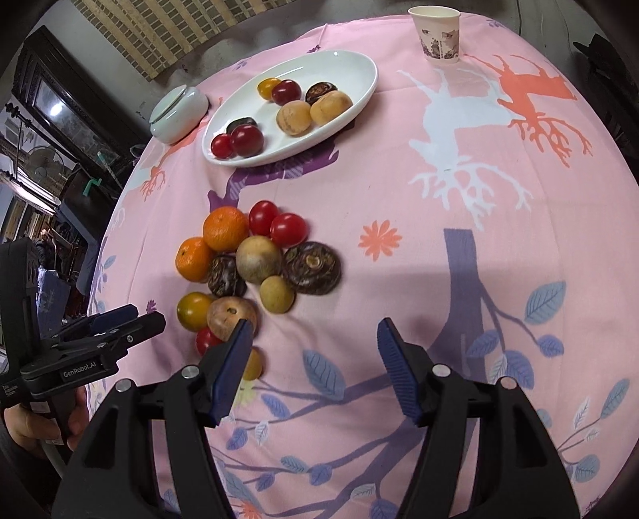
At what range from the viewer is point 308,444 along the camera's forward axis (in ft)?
0.48

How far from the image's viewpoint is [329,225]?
0.21 m

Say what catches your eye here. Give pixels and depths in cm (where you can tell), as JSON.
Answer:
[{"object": "white oval plate", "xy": [350, 67], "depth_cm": 26.2}, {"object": "paper cup", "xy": [440, 33]}, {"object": "yellow-green tomato", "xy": [195, 310], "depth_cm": 19.7}, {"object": "pale green lidded bowl", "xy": [177, 113], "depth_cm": 35.5}]

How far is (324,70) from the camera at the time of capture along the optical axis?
0.949 feet

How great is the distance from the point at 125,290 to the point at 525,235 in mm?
498

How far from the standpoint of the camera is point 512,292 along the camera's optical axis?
0.436 feet

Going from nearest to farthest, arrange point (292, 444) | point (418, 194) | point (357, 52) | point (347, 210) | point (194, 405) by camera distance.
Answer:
point (194, 405) < point (292, 444) < point (418, 194) < point (347, 210) < point (357, 52)

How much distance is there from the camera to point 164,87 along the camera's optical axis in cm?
85.9

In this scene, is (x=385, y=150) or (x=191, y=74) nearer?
(x=385, y=150)

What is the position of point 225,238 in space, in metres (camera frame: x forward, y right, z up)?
(0.211, -0.083, 0.021)

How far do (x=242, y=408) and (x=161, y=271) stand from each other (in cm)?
20.7

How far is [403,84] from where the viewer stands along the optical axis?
0.771ft

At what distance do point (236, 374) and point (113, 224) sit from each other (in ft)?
1.72

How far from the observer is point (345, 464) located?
132mm

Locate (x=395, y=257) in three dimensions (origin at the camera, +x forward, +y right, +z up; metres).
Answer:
(0.175, 0.059, 0.003)

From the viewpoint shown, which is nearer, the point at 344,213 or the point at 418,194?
the point at 418,194

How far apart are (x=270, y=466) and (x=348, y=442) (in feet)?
0.24

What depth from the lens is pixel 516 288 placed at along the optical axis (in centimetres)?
13.2
